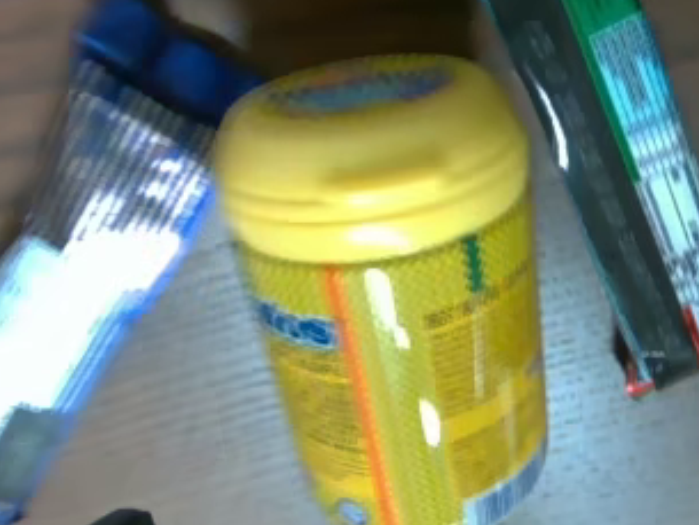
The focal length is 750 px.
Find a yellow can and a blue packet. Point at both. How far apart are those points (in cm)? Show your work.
Yellow can: pixel (372, 147), depth ≈ 11.6 cm
Blue packet: pixel (122, 198), depth ≈ 14.7 cm
Gap across the image ≈ 5.2 cm
Depth gap = 14.7 - 11.6 = 3.1 cm
Straight-line distance = √(gap across the image² + depth gap²) = √(5.2² + 3.1²) = 6.1 cm
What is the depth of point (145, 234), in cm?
15.1
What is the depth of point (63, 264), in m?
0.151
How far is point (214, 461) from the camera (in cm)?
20.8
